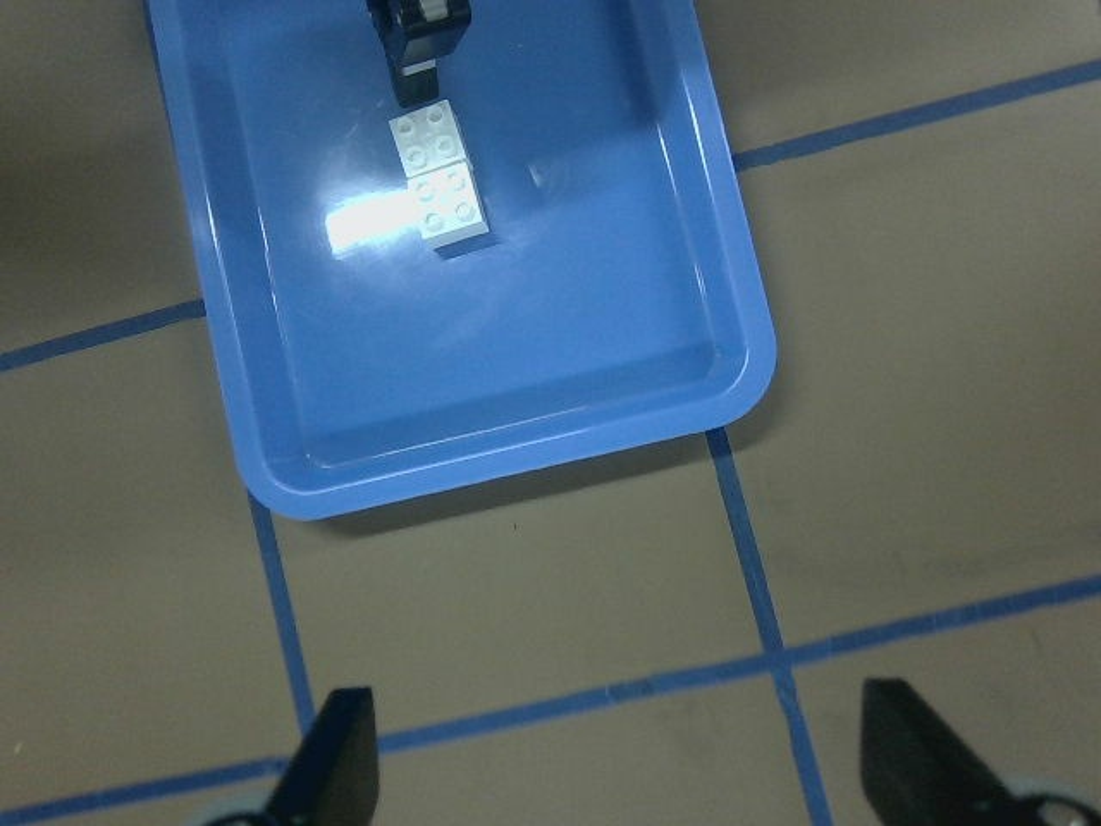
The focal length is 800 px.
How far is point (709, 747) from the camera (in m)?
0.390
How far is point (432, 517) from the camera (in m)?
0.410
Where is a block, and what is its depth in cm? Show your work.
Location: (444, 193)
Edges: (436, 171), (458, 240)
Span in pixels = sqrt((458 - 436)^2 + (240 - 171)^2) = 72 px
Actual span ≈ 3.5 cm
Depth = focal length * actual span / span in pixels = 800 * 3.5 / 72 = 38.9 cm
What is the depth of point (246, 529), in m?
0.419
